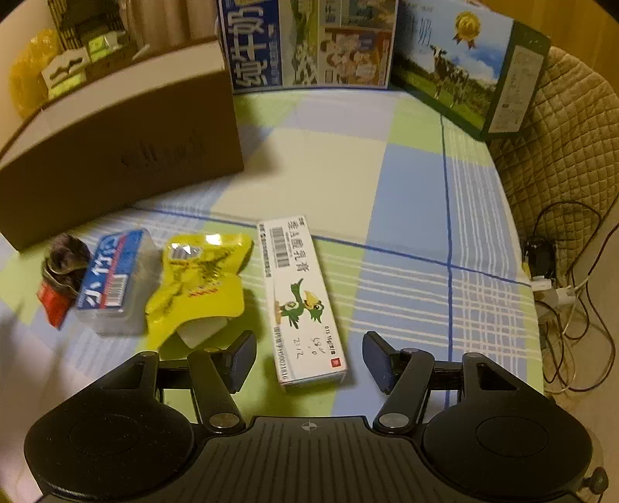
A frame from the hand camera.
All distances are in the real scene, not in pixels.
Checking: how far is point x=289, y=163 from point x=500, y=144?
44.2cm.

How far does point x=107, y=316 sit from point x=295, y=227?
15.9cm.

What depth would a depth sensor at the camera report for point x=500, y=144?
44.1cm.

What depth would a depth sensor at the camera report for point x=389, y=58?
37.7cm.

